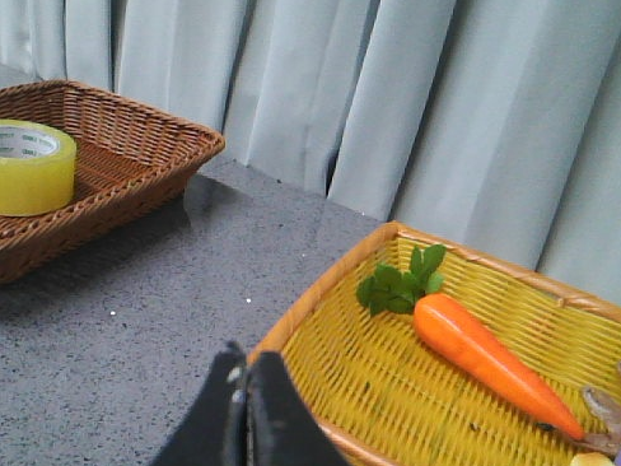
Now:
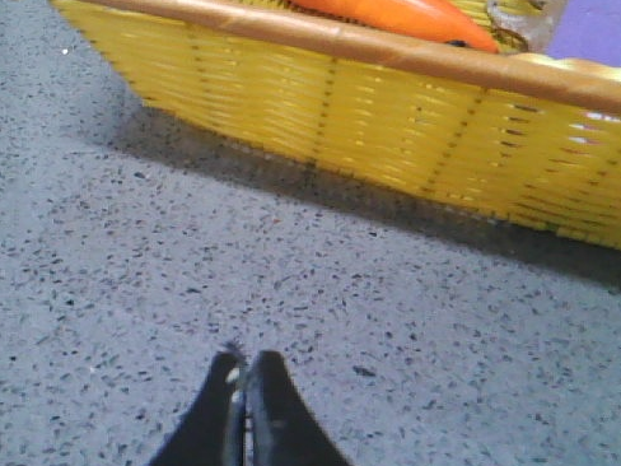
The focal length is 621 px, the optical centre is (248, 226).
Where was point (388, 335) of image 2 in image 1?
out of view
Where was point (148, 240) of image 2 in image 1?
out of view
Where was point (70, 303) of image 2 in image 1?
out of view
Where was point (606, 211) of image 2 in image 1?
out of view
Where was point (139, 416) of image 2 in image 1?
out of view
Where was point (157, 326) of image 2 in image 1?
out of view
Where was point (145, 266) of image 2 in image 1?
out of view
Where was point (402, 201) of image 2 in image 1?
out of view
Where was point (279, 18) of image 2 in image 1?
[392, 461]
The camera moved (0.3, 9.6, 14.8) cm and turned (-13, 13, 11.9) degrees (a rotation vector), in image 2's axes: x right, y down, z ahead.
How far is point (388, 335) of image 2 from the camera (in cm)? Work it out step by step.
Match in image 1: out of view, so can't triangulate
Estimated depth: about 18.9 cm
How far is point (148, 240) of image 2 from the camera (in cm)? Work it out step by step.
Match in image 1: out of view, so can't triangulate
Estimated depth: about 20.7 cm
